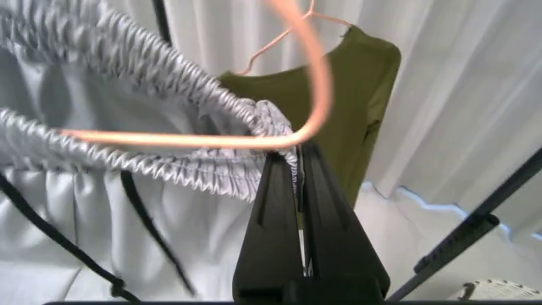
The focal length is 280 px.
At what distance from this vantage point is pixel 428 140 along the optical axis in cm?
116.8

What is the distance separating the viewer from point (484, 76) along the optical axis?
918 mm

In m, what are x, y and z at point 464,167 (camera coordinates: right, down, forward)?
(0.871, 0.077, 1.210)

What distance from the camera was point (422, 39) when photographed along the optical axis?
0.91m

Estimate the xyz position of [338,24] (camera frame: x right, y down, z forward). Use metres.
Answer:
(0.248, -0.449, 0.982)

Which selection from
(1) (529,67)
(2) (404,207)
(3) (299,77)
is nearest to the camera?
(3) (299,77)

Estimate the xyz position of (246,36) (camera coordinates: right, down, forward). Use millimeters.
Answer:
(-97, -493, 1186)

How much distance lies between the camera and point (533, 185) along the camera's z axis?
3.616 feet

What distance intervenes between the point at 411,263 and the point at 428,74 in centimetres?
81.3

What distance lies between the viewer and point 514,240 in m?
1.34

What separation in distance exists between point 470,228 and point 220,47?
117.7 centimetres

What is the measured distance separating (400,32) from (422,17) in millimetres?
73

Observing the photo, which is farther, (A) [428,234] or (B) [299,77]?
(A) [428,234]

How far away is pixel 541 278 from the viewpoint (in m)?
1.21

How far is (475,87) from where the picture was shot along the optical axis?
0.95 m

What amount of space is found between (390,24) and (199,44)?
0.84m

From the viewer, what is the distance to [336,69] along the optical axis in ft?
1.66

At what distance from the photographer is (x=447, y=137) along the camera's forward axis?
1128 mm

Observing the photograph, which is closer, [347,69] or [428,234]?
[347,69]

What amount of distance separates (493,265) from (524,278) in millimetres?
127

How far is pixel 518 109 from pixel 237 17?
112.5 cm

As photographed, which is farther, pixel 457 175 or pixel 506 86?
pixel 457 175

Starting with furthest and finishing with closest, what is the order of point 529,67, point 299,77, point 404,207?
point 404,207 → point 529,67 → point 299,77
